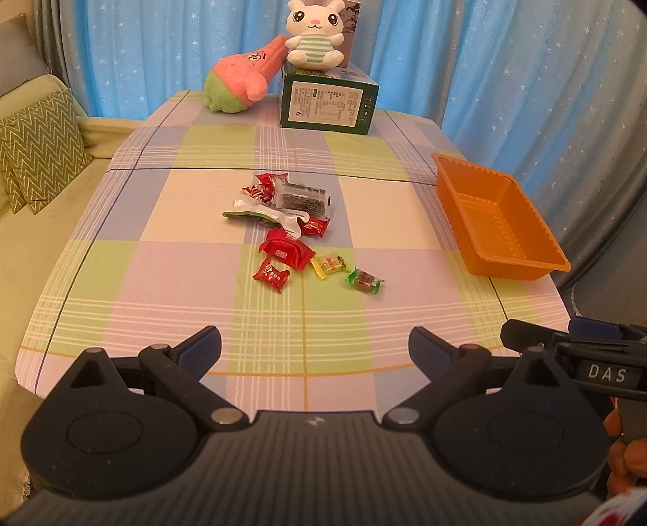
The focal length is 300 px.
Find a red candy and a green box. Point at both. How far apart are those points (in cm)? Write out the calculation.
Red candy: pixel (279, 245), depth ≈ 36.9 cm
Green box: pixel (335, 99), depth ≈ 59.4 cm
Difference across the image ≈ 33.8 cm
Depth difference = 59.4 - 36.9 = 22.5 cm
Total distance = √(difference across the image² + depth difference²) = √(33.8² + 22.5²) = 40.6 cm
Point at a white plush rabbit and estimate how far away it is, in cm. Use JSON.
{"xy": [315, 28], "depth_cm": 50.5}
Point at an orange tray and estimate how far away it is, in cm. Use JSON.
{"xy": [504, 238], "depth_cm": 49.7}
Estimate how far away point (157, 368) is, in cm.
7.9
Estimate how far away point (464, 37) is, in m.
0.671
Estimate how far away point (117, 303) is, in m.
0.298
